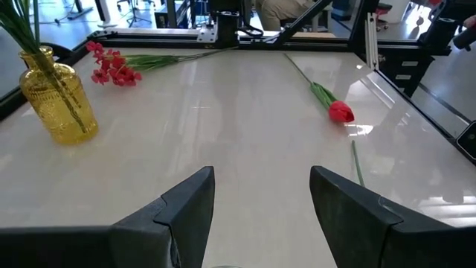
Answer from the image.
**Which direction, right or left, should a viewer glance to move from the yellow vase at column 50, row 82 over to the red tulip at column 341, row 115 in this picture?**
right

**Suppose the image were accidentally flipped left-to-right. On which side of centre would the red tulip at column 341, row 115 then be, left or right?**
left

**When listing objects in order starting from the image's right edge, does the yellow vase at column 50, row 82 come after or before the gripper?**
after

